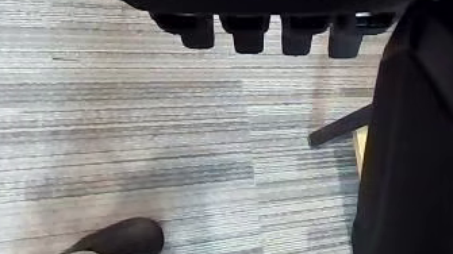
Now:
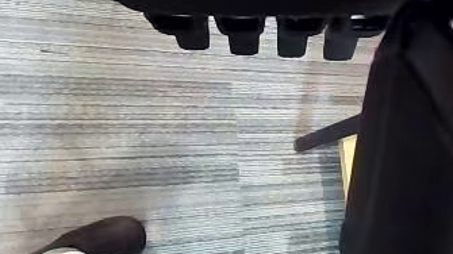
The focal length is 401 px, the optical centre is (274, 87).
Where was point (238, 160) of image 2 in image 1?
[252, 157]
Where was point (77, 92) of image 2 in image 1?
[90, 97]
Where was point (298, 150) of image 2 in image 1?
[312, 145]
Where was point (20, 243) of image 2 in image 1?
[41, 248]
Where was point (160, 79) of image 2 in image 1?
[171, 80]
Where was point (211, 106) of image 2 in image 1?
[222, 104]
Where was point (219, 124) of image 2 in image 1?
[232, 123]
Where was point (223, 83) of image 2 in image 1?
[234, 81]
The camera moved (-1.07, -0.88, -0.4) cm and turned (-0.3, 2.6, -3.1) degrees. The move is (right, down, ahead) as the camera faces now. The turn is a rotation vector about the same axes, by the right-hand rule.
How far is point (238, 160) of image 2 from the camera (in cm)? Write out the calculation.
Same point in image 1: (252, 157)
Lens distortion: small
Corrected for the turn = (252, 157) rotated by (0.3, -2.6, 3.1) degrees = (230, 153)
Disparity in x = 230 - 238 = -8 px, too small to triangulate
Depth by eye: about 56.7 cm
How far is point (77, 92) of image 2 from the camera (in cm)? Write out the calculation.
Same point in image 1: (90, 97)
Lens distortion: small
Corrected for the turn = (90, 97) rotated by (0.3, -2.6, 3.1) degrees = (67, 84)
Disparity in x = 67 - 77 = -10 px
Pixels from centre = 67 - 274 = -207 px
Depth = (focal length * move right - pixels from centre * move ahead) / disparity = (401 * (-1.07) - (-207) * (-0.4)) / (-10) = (-429.07 - 82.8) / (-10) = -511.87 / (-10) = 51.2 cm
